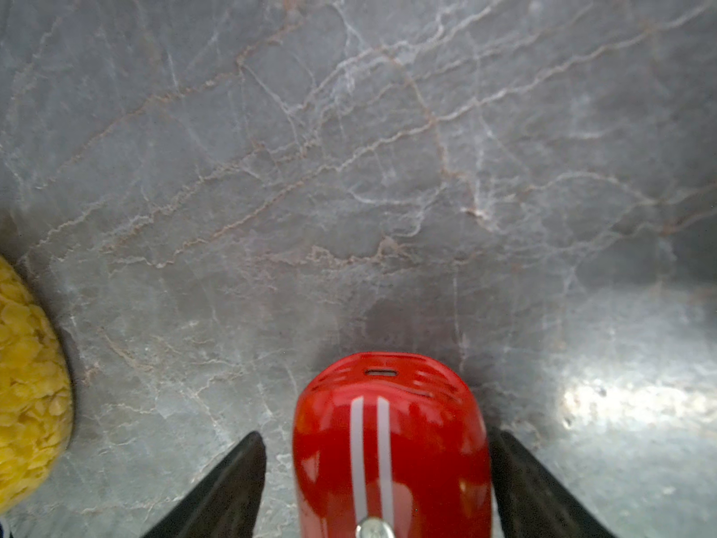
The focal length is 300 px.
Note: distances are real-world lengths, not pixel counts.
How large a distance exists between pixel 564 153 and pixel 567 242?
21mm

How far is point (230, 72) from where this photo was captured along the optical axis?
0.097 m

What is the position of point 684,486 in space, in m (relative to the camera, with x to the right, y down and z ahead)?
(0.092, 0.057, 0.078)

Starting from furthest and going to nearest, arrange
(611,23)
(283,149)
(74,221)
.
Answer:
(74,221)
(283,149)
(611,23)

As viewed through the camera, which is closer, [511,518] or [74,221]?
[511,518]

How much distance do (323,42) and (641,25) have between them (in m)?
0.077

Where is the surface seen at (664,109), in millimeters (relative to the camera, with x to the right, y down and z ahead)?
(71, -35, 65)

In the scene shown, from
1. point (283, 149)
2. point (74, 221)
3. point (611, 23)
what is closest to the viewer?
point (611, 23)

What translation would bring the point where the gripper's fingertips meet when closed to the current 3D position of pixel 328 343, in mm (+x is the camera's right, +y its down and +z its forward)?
(-17, -27, 11)

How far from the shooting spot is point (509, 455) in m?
0.079

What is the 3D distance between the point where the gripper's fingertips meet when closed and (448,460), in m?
0.030

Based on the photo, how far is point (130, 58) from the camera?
0.108 m

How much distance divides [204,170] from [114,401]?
4.52 inches

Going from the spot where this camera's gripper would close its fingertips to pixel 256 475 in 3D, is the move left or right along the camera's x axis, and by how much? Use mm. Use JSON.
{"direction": "left", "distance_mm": 36}

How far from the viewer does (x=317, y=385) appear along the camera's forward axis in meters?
0.085

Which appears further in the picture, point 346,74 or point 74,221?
point 74,221

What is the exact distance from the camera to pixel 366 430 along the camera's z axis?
71mm

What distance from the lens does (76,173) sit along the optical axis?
0.126 meters

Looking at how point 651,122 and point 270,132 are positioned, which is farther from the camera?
point 270,132

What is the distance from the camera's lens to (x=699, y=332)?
7.0 centimetres

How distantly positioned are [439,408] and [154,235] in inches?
4.59

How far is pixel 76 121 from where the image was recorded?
0.396 ft

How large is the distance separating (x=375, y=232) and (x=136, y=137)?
9.3 centimetres

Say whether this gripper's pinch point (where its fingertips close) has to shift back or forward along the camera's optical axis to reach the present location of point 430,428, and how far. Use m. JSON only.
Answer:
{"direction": "back", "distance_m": 0.024}

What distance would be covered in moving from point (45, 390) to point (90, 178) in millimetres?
87

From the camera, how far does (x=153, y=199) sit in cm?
11.7

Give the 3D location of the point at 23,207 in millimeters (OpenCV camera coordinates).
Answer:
(-143, -25, 140)
